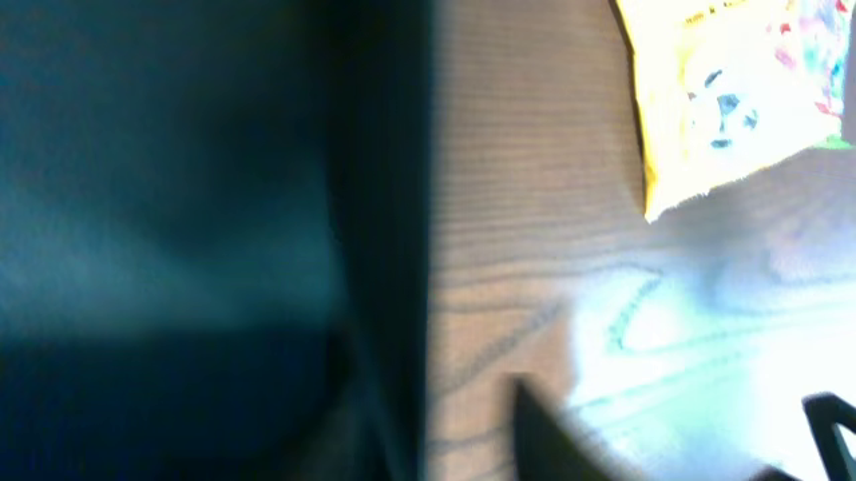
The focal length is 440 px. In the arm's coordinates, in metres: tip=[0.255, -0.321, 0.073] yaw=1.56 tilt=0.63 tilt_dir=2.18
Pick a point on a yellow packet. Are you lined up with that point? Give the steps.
Yellow packet: at (732, 118)
Where the gripper would land if it went straight down: (317, 307)
Offset right in the picture ≈ 0.206 m
Offset up in the picture ≈ 0.085 m
Picture right, in the arm's axes = (cos(yaw), sin(yaw)) = (cos(1.56), sin(1.56)) = (0.011, 1.000)
Picture up, in the arm's axes = (-sin(yaw), cos(yaw)) = (-1.000, 0.011)
Move = offset right · picture right + offset up · picture up = 0.206 · (0.011, 1.000) + 0.085 · (-1.000, 0.011) = (-0.083, 0.207) m
Target = tip + move = (0.255, -0.321) + (-0.083, 0.207) = (0.172, -0.114) m
Distance to move = √((-0.083)² + 0.207²) = 0.223 m
Lined up (within 0.02 m)? 0.223 ≥ 0.02, so no
